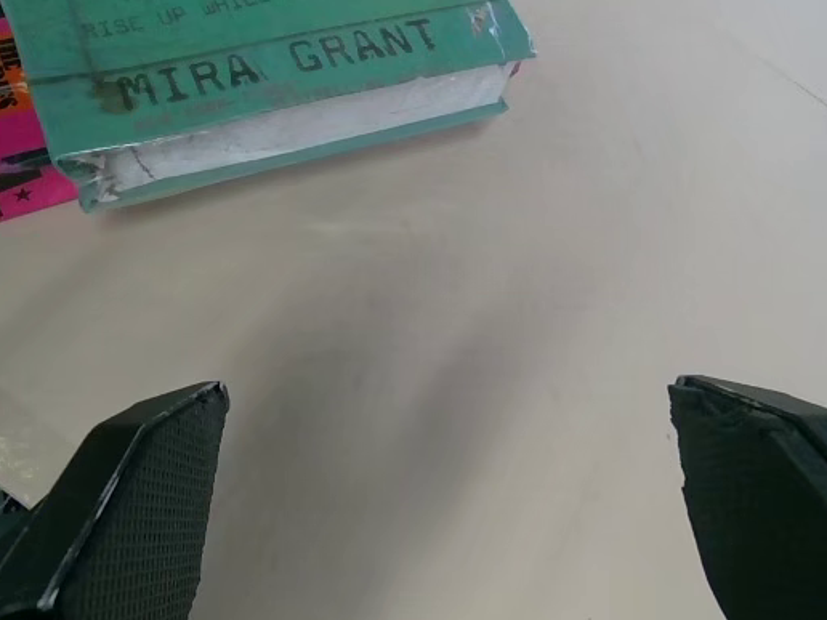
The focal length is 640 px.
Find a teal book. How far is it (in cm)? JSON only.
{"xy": [183, 71], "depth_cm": 18.3}
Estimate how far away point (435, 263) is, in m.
0.224
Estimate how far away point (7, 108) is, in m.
0.189
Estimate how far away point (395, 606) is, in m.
0.178
